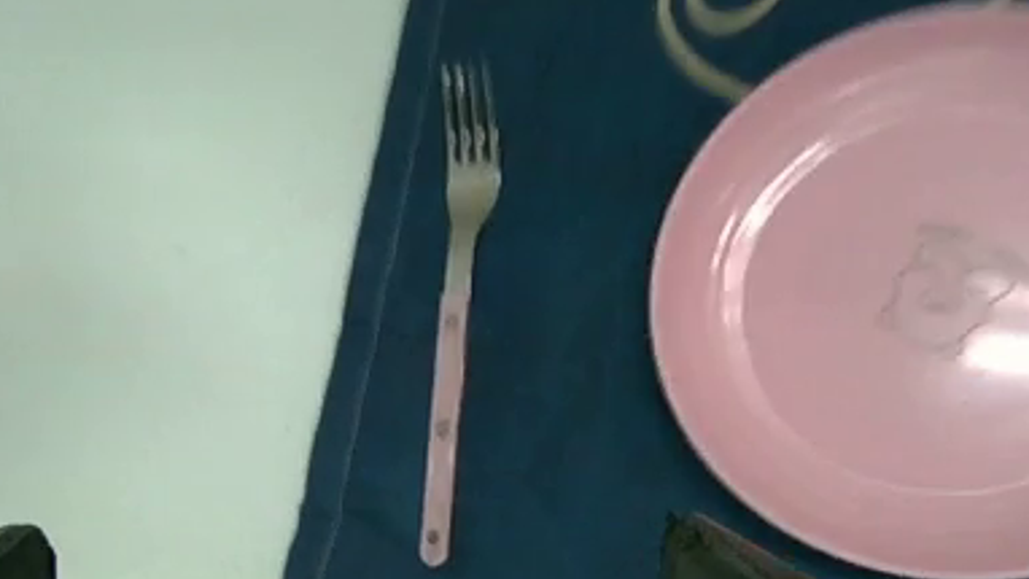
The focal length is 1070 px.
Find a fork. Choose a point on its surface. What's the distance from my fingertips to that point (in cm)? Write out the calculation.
Where the fingertips would meet: pixel (353, 544), depth ≈ 14.9 cm
Fork: pixel (467, 87), depth ≈ 46.6 cm
Forward = object depth - fingertip depth = 46.6 - 14.9 = 31.7 cm
Right of the fingertips ≈ 3.9 cm
Down from the fingertips ≈ -15.9 cm
Straight-line distance = √(forward² + right² + down²) = √(31.7² + 3.9² + (-15.9)²) = 35.7 cm
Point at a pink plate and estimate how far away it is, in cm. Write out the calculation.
Pixel: (952, 278)
Edge pixels: (948, 6), (948, 577)
Apparent size = 577 - 6 = 571 px
Real size ≈ 19.6 cm
Depth = focal length × real size / apparent size = 1070 × 19.6 / 571 = 36.7 cm
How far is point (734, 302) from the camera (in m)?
0.399
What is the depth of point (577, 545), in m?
0.419
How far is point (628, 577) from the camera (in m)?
0.408
